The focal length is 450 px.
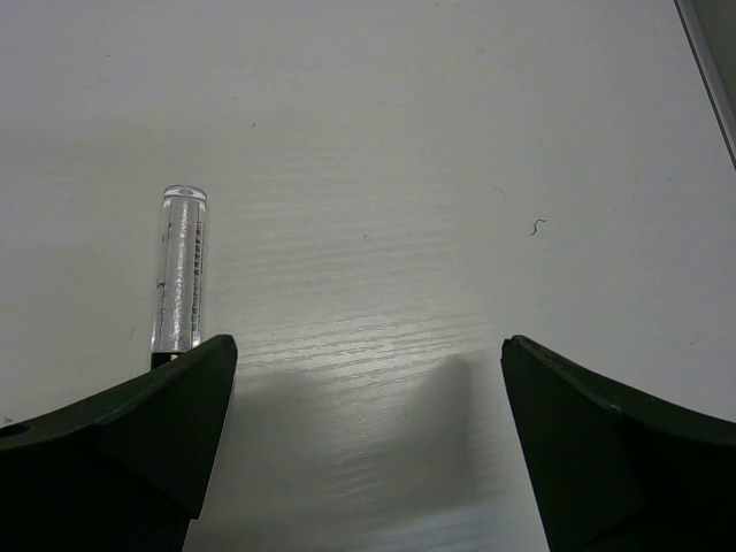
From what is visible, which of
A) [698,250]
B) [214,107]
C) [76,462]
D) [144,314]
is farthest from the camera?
[698,250]

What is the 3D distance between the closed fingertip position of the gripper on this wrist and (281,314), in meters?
0.034

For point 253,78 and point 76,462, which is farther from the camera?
point 253,78

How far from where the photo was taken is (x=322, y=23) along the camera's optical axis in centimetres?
19.4

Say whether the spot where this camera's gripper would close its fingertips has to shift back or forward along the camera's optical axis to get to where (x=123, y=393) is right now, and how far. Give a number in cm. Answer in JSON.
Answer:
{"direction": "back", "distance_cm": 5.3}

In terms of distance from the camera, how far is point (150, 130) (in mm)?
165

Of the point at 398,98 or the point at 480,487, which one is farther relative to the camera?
the point at 398,98

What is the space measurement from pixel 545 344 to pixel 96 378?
160 millimetres

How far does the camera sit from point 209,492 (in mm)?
141

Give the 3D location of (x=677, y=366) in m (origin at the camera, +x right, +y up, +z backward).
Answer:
(0.128, -0.036, -0.190)

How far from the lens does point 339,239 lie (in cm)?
17.1

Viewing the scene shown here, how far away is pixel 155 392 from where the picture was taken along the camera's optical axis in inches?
3.79

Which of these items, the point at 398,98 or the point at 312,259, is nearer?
the point at 312,259

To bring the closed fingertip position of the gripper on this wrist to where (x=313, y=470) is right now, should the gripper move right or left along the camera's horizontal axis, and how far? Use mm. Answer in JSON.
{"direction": "left", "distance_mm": 18}

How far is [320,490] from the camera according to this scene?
0.147 meters

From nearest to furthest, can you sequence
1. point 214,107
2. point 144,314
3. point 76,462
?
point 76,462, point 144,314, point 214,107

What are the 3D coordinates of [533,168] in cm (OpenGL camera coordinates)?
(6.9, 5.0, -19.9)

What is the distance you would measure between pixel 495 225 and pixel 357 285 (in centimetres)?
6.4

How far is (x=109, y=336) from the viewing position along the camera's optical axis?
5.72 inches

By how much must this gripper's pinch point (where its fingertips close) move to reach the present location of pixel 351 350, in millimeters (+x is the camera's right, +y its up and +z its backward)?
(-6, -3, -12)

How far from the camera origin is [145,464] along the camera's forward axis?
0.298ft

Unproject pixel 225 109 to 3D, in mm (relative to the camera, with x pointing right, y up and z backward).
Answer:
(-58, 66, -174)

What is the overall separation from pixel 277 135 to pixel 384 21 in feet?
0.254

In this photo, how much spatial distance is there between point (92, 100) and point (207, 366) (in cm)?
11.3

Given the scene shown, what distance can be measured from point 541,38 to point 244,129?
15.2cm

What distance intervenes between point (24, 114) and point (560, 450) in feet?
0.658

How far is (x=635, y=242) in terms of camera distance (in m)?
0.201
